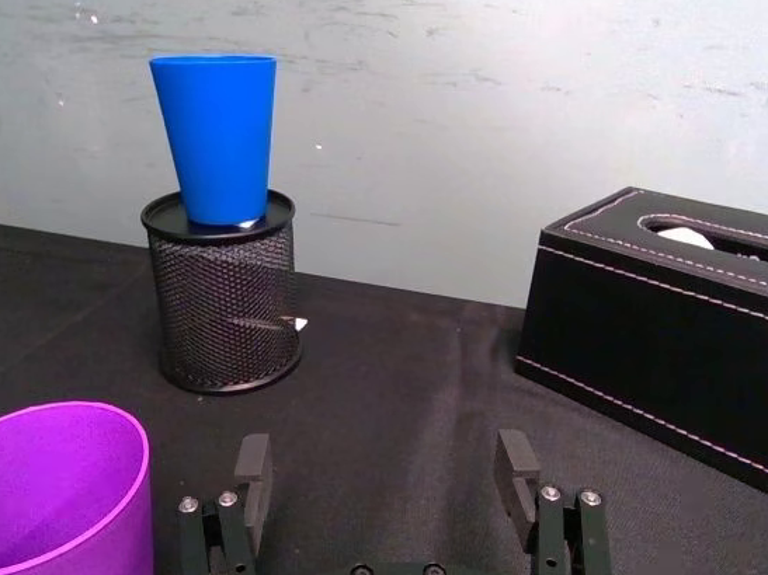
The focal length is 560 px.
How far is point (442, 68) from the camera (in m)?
0.609
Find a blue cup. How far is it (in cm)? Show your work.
Location: (214, 97)
Edges: (169, 140), (270, 140)
Span in pixels = 270 - 169 = 101 px
True span ≈ 5.0 cm
Depth = focal length × true span / span in pixels = 560 × 5.0 / 101 = 27.7 cm
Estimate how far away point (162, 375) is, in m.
0.332
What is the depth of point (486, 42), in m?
0.583
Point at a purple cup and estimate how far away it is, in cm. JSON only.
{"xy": [27, 513], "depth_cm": 18.5}
